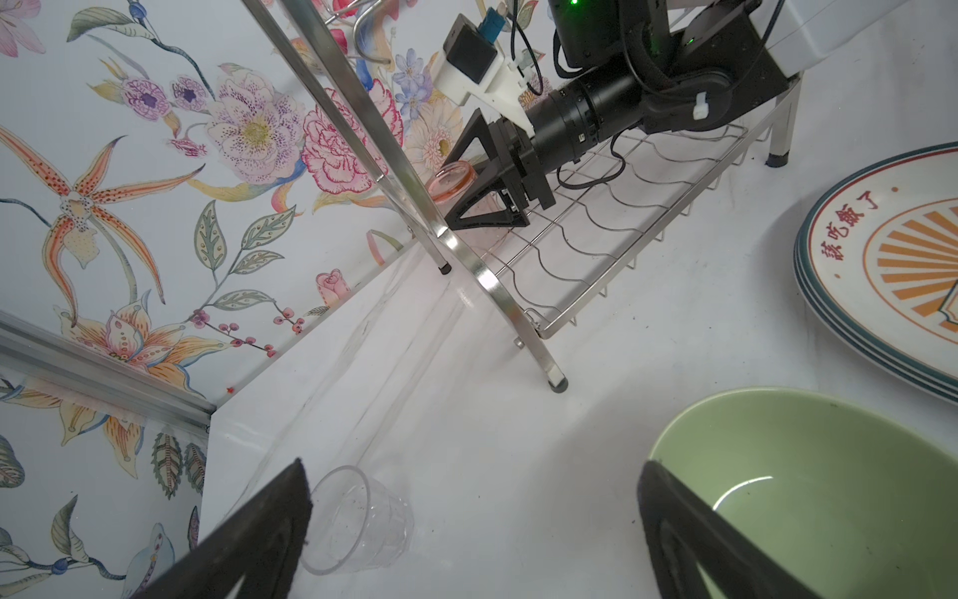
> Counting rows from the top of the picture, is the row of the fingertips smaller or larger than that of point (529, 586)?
smaller
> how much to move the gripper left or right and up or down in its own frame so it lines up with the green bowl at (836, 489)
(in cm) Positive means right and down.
+16.8, +5.8
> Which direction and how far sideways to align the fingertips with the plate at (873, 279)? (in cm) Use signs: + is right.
+27.8
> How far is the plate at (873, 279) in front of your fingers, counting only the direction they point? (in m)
0.145
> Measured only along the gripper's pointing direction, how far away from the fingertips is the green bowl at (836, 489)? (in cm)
3.7
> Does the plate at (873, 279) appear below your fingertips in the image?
no
